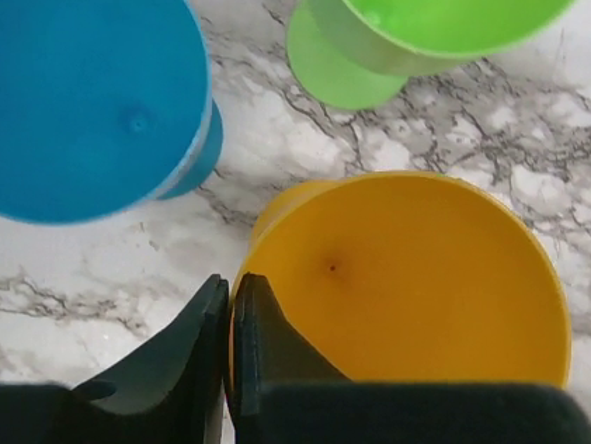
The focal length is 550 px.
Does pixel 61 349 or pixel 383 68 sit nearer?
pixel 383 68

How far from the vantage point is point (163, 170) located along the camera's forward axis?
207 millimetres

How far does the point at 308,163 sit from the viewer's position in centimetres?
31.4

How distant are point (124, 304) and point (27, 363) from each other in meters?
0.067

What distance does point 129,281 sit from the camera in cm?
31.2

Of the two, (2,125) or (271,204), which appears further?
(271,204)

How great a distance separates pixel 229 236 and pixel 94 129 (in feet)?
0.341

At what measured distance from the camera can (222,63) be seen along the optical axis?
0.306 m

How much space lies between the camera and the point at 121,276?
311mm

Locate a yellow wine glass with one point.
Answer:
[413, 281]

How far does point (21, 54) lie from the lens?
0.184m

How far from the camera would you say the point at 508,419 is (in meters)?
0.033

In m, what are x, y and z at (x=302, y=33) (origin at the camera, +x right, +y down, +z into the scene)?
(0.004, -0.105, 0.306)

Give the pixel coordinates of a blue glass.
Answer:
[47,70]

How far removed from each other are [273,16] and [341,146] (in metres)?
0.082

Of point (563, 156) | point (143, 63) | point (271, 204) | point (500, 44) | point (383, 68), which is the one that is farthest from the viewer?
point (563, 156)

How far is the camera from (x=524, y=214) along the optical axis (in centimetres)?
32.7

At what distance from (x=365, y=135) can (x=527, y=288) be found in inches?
7.11

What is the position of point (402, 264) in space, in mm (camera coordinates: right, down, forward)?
(35, 14, 184)
